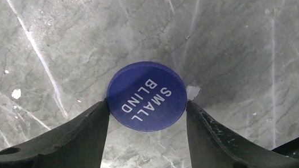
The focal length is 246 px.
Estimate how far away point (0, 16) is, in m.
0.125
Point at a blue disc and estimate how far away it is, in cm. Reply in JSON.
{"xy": [146, 95], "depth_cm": 14.2}
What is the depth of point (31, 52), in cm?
13.5
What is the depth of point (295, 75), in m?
0.140
